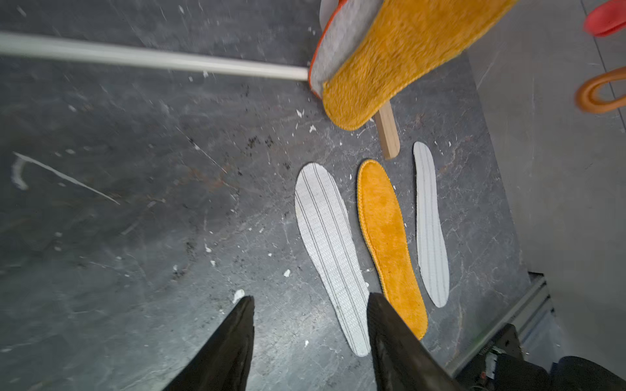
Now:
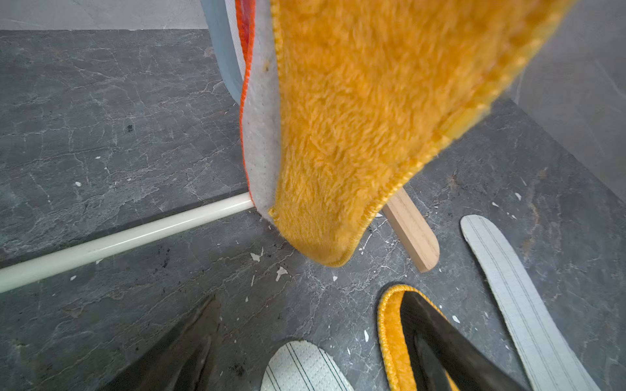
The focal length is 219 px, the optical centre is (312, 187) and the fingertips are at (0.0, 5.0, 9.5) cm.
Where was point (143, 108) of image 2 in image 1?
out of view
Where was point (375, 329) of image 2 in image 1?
[355, 175]
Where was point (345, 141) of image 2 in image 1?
[402, 48]
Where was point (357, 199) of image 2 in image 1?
[393, 81]
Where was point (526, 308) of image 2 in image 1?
[428, 195]
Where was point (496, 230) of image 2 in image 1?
[430, 155]
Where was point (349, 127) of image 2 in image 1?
[408, 42]
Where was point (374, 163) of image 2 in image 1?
[411, 63]
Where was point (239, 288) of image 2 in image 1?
[289, 127]
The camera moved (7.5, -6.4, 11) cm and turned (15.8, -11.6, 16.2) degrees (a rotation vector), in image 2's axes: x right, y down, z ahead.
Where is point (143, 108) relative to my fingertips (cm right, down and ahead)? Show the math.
Same point in image 1: out of view, so can't triangulate
Depth ≈ 23.4 cm
Right of the camera ≈ -18.1 cm
Down from the camera ≈ -7.9 cm
Offset = (right, down, depth) − fingertips = (-18.1, -7.9, 23.4) − (0.0, 5.0, 9.5) = (-18.1, -12.9, 13.9) cm
Between the fingers? no
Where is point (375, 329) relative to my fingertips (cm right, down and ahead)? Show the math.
Same point in image 1: (355, 175)
Lens distortion: small, but non-square pixels can throw off triangulation
Depth ≈ 17.0 cm
Right of the camera ≈ 4.9 cm
Down from the camera ≈ 10.4 cm
Offset = (right, down, depth) − fingertips = (4.9, 10.4, 17.0) − (0.0, 5.0, 9.5) = (4.9, 5.4, 7.5) cm
Between the fingers? no
